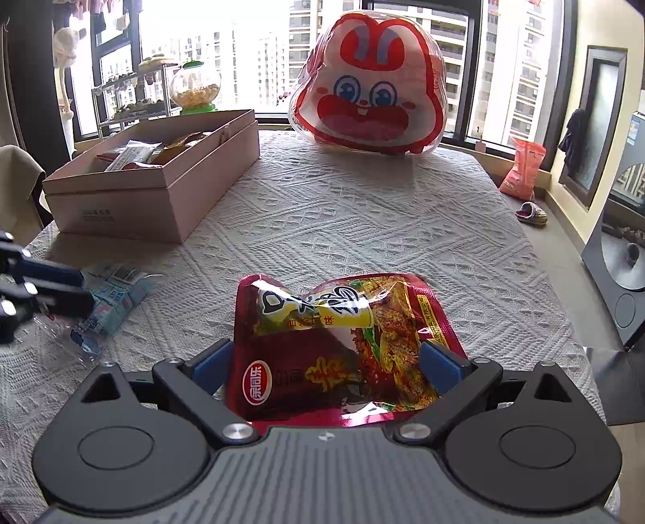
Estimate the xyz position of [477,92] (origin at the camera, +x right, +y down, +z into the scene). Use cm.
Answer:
(99.3, -118.7, 153.3)

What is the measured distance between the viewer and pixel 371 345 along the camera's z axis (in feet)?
0.476

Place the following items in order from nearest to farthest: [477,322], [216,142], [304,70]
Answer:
[477,322]
[216,142]
[304,70]

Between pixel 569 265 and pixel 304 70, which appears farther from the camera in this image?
pixel 569 265

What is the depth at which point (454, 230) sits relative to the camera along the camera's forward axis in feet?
0.831

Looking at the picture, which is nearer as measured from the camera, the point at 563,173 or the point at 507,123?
the point at 563,173

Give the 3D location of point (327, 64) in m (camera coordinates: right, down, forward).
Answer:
(0.002, -0.278, 0.332)

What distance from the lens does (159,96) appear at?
6.148 feet

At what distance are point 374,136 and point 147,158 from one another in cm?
28.6

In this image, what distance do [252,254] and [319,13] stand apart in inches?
84.66

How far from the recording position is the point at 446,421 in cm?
5.8

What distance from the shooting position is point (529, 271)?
0.211 meters

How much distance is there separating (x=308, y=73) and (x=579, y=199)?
1.690 meters

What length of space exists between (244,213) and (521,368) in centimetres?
25.0

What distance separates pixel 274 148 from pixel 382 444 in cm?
42.0

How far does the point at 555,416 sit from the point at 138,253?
0.277 m

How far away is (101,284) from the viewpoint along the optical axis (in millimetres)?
174

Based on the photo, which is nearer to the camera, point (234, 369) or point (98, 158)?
point (234, 369)

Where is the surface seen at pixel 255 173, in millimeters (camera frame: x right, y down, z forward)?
(-83, -117, 334)

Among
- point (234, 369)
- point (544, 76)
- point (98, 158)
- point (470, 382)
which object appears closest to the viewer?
point (470, 382)

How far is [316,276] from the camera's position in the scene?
0.669ft

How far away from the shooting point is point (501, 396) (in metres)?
0.074

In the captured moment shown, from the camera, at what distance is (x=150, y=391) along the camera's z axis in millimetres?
77
